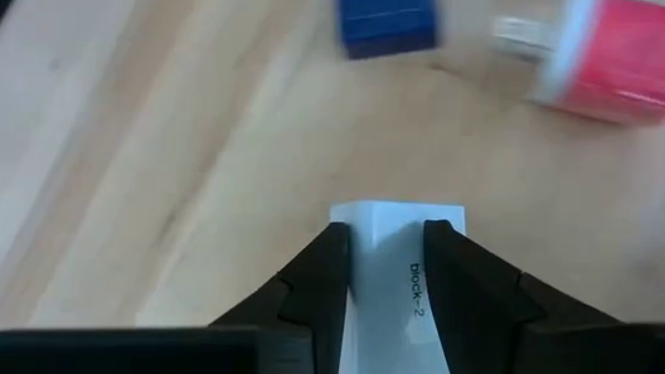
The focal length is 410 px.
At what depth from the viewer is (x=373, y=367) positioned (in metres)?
0.10

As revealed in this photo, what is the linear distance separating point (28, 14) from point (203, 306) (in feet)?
0.52

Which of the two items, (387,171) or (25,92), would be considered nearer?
(387,171)

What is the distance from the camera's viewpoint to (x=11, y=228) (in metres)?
0.18

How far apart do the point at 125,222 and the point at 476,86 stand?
13.9 cm

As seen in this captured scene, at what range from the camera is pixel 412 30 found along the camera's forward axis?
0.419ft

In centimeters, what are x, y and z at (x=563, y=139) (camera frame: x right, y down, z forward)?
(7.1, -1.5, 12.2)

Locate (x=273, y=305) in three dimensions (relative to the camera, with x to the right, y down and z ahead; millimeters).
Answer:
(-9, 19, 65)

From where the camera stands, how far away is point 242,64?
0.16 metres

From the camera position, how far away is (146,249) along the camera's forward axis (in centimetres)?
15.8

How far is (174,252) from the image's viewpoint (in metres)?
0.15

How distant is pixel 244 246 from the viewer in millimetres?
147

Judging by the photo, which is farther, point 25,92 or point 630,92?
point 25,92

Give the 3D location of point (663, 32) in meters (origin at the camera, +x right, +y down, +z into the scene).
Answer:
(0.081, -0.038, 0.094)

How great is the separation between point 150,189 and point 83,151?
0.04 m

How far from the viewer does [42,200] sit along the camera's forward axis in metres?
0.17

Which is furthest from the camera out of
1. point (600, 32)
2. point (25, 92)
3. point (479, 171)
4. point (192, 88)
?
point (25, 92)

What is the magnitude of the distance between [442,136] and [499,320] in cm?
8.1

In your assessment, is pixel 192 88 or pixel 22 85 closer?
pixel 192 88

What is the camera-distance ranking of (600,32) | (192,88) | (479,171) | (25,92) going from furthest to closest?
(25,92), (192,88), (479,171), (600,32)

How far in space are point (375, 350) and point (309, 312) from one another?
0.146ft

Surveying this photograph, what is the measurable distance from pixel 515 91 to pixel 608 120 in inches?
1.12

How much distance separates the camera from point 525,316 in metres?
0.06
